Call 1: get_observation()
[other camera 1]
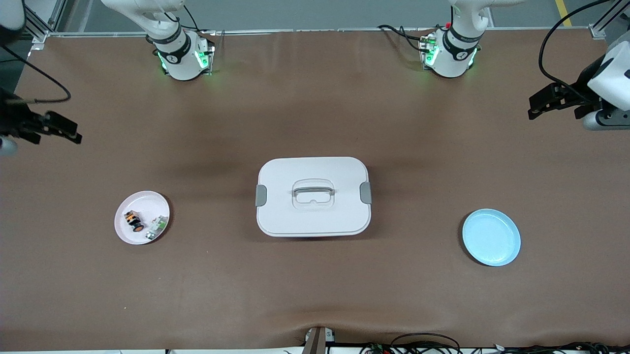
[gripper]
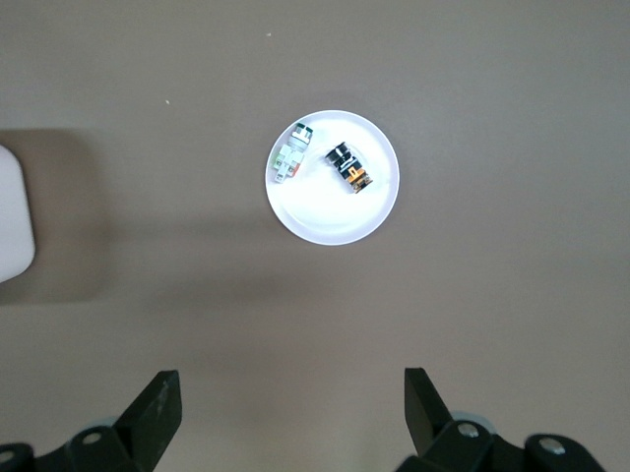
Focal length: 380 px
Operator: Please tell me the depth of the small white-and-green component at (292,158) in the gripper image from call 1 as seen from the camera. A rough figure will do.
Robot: ~508 mm
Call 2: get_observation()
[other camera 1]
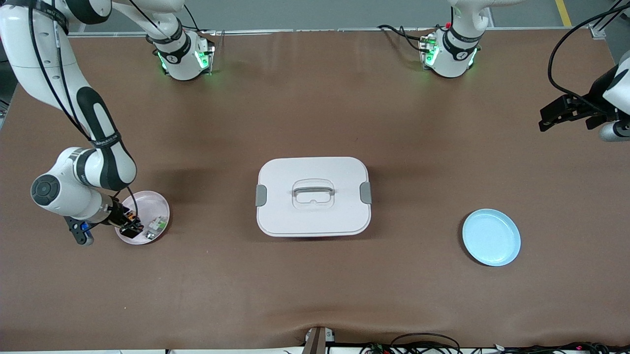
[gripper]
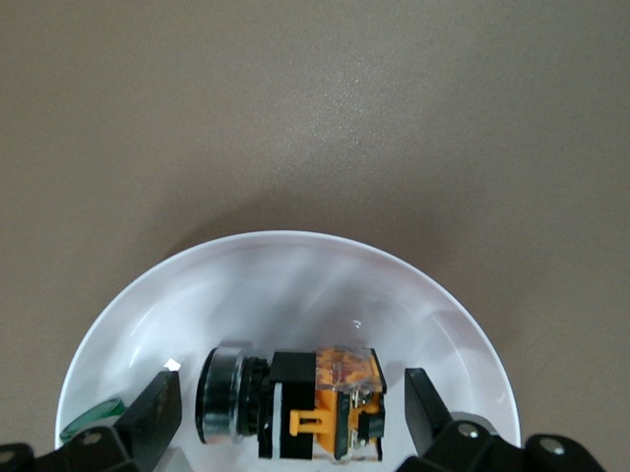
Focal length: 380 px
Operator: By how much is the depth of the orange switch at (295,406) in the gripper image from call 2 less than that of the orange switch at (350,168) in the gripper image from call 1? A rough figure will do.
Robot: 373 mm
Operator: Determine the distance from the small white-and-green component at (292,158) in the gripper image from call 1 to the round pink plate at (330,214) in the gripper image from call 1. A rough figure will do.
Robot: ~99 mm
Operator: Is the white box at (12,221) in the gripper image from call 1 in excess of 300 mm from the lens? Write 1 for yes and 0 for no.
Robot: 1
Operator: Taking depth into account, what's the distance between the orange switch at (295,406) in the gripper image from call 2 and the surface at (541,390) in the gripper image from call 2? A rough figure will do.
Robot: ~116 mm
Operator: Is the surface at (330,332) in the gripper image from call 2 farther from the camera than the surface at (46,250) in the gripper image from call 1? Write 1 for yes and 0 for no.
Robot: 0
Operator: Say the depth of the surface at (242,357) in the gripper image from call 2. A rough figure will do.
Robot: ~150 mm
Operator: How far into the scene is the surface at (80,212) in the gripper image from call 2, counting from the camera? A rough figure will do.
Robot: ~166 mm
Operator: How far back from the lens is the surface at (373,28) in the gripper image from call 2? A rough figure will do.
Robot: ~155 mm
